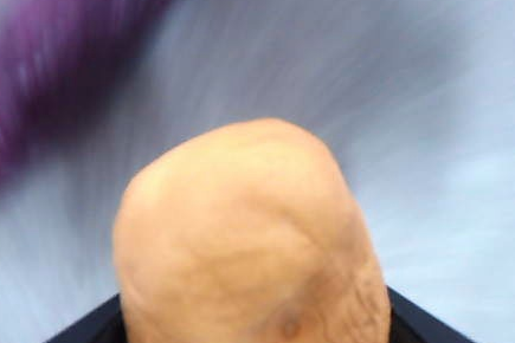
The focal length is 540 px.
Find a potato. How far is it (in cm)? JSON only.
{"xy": [256, 303], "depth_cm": 10.6}
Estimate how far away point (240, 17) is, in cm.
18.9
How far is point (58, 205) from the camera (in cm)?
19.0
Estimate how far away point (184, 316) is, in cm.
10.8
